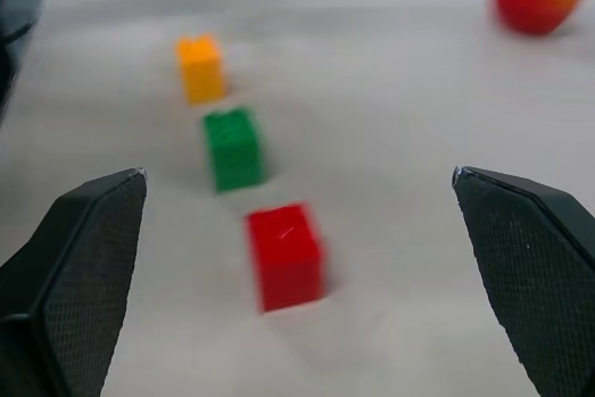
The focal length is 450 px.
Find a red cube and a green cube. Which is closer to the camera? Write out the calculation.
Red cube: at (288, 250), depth ~ 18.1 cm
Green cube: at (232, 139), depth ~ 23.7 cm
Depths: 18.1 < 23.7
Answer: red cube
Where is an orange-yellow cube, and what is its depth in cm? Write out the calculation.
Pixel: (199, 55)
Opposite edges: (197, 39), (207, 102)
Span in pixels = sqrt((207 - 197)**2 + (102 - 39)**2) = 64 px
True span ~ 4.6 cm
Depth = focal length * true span / span in pixels = 450 * 4.6 / 64 = 32.3 cm
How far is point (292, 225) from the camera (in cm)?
19.1
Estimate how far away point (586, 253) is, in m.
0.064
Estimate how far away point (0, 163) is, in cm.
28.3
